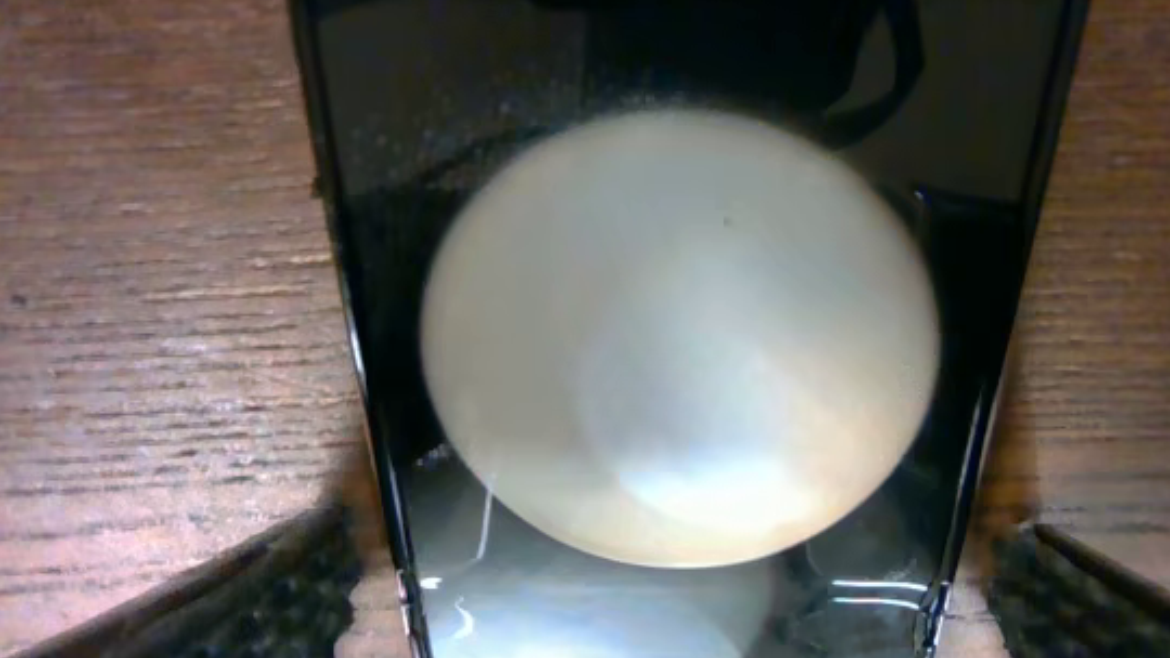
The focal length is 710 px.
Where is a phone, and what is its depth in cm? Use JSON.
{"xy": [874, 29], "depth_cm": 6.6}
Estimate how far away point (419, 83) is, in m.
0.067
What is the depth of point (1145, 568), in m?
0.099
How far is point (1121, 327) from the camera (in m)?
0.085
